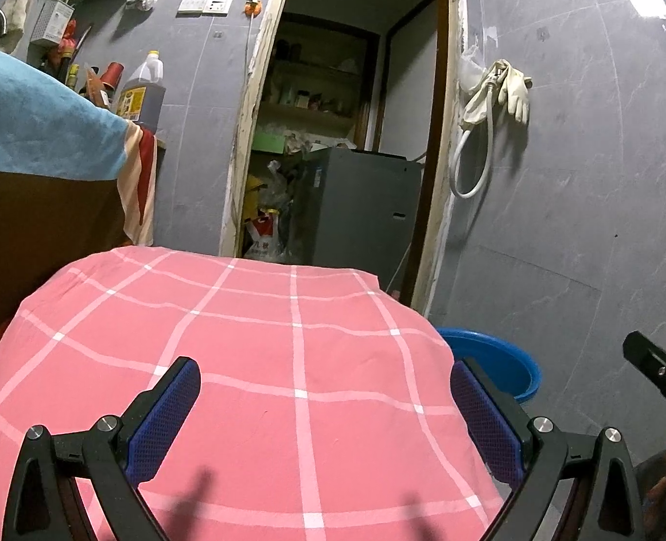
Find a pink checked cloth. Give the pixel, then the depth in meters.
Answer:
(248,336), 0.258 meters

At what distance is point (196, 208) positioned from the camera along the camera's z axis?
2.600ft

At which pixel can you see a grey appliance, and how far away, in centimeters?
(360, 209), 132.1 centimeters

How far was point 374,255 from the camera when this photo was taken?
140.7cm

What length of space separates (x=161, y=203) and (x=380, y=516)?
887mm

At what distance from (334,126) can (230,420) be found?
223.1 cm

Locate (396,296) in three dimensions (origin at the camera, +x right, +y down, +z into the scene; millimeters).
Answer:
(308, 124, 1431)

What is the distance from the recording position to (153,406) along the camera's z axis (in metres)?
0.072

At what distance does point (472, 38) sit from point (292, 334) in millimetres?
1310

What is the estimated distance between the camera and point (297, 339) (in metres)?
0.268

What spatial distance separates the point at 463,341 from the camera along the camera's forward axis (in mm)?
566

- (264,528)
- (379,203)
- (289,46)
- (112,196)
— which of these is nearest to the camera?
(264,528)

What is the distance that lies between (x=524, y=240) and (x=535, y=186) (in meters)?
0.173

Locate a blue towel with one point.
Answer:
(5,117)

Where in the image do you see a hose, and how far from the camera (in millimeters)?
(490,128), 819 millimeters

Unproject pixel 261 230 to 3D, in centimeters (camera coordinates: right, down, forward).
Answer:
(-42.6, -24.2, 175.2)

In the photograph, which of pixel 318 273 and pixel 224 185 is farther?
pixel 224 185

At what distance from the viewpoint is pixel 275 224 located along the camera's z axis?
1759 mm

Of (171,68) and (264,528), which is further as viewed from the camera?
(171,68)

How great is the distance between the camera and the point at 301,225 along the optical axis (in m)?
1.520

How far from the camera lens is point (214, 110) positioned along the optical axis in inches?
28.66
